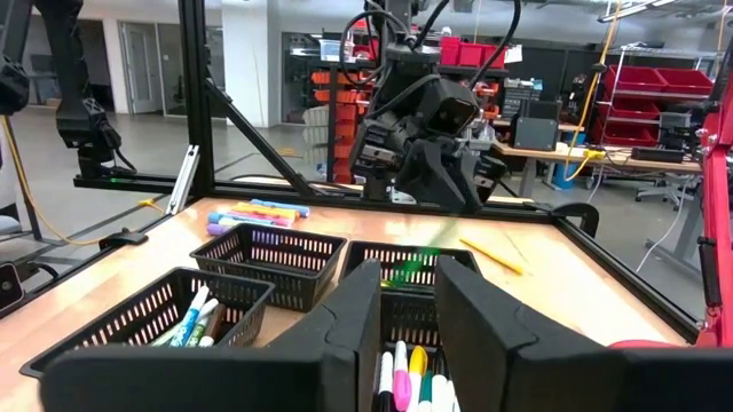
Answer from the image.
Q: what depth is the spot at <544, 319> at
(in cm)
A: 6.7
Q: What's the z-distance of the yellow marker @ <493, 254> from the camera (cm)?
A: 57.9
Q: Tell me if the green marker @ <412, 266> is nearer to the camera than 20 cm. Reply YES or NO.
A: NO
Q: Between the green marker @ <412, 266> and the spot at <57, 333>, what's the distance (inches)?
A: 14.7
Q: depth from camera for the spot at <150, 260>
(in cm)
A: 49.7
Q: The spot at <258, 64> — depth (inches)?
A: 168.0
